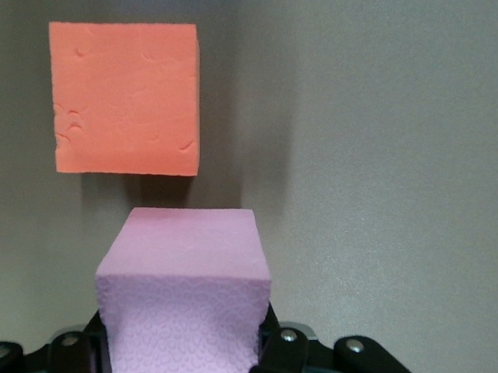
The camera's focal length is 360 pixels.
If detections are sorted by top-left-origin y in ascending order, which comes first, the orange cube near [125, 78] or the pale pink block near [184, 280]?
the orange cube

If you rotated this photo by 180 degrees, would the orange cube near [125, 78] be the lower of the two, compared with the pale pink block near [184, 280]?
yes

